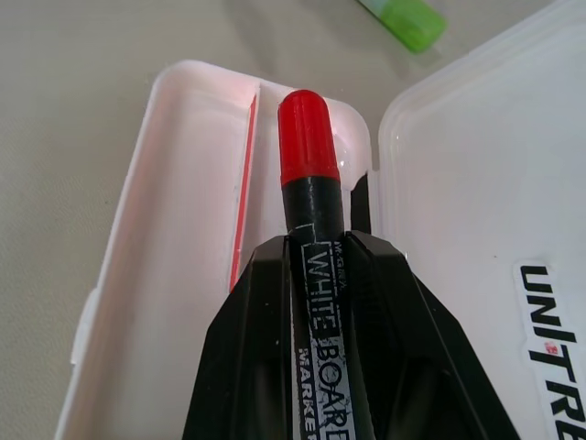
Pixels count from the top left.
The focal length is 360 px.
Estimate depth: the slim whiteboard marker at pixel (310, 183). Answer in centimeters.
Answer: Estimated at 9.5 centimeters.
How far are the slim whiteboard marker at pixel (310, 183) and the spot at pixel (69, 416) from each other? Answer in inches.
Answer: That's roughly 3.6 inches.
